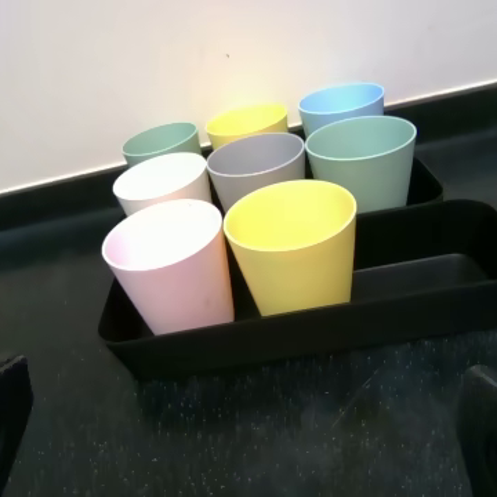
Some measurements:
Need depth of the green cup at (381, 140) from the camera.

0.357 m.

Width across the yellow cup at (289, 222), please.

0.066 m.

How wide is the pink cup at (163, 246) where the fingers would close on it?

0.065 m.

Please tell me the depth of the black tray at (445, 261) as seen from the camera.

0.315 m.

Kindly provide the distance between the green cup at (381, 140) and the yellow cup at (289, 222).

0.122 m.

